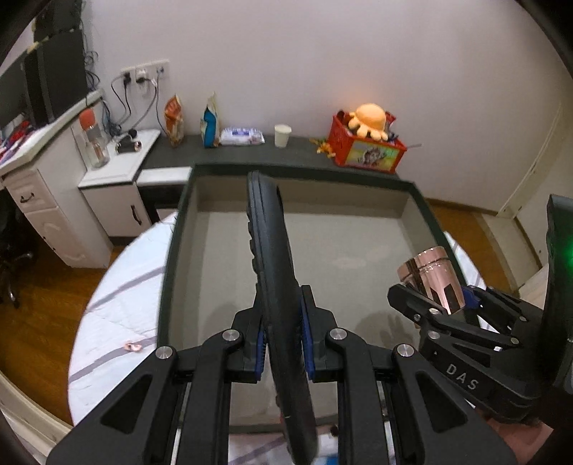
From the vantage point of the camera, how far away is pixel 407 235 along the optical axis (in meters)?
0.270

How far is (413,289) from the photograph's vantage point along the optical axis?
0.135 meters

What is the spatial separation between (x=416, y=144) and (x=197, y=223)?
1383mm

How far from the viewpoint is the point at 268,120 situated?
3.091 ft

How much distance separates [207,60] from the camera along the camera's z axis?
0.663 m

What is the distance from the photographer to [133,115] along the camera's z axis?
30.07 inches

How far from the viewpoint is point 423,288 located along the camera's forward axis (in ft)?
0.426

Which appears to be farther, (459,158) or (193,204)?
(459,158)

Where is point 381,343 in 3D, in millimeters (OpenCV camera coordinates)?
(97, 105, 180)

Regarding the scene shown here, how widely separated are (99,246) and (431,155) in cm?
202.0

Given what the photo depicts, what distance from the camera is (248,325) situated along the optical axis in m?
0.082

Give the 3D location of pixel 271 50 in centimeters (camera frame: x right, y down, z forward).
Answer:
(-4.1, -75.9, 67.2)

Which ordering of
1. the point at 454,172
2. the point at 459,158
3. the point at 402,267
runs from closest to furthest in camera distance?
the point at 402,267, the point at 459,158, the point at 454,172

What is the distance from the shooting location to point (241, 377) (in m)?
0.061

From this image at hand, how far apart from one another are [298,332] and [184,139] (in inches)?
40.70

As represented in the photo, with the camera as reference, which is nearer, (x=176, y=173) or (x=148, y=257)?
(x=148, y=257)

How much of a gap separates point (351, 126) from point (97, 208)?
1180 mm

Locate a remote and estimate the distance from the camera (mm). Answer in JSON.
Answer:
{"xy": [272, 258], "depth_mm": 86}
